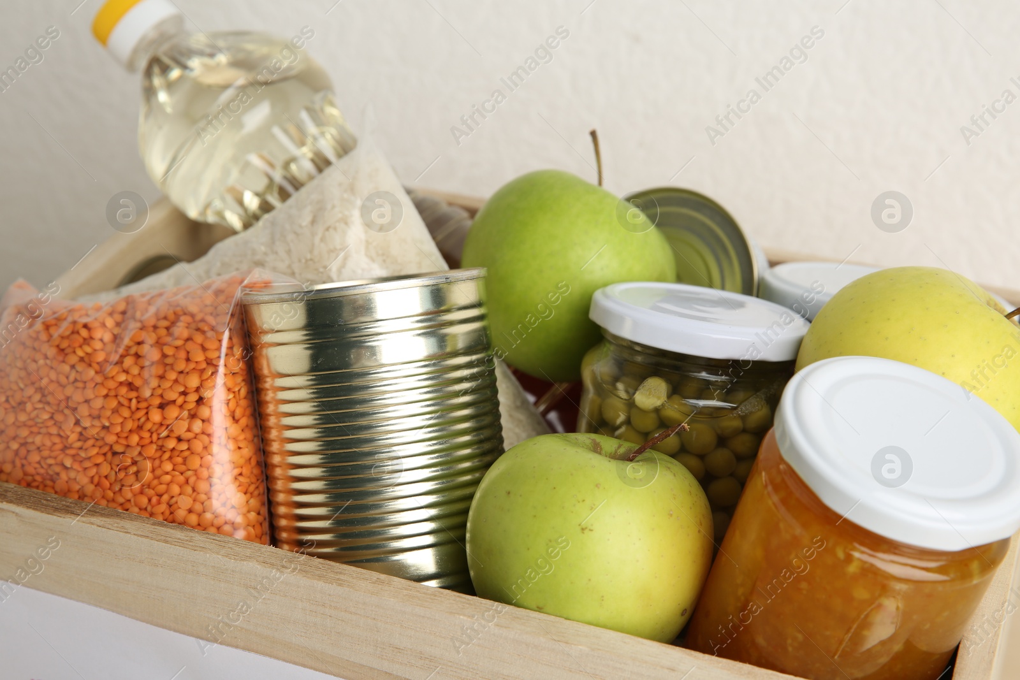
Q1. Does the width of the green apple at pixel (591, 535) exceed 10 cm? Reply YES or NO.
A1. NO.

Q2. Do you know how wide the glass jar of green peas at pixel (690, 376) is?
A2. 7 cm.

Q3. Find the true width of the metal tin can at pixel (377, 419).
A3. 8 cm.

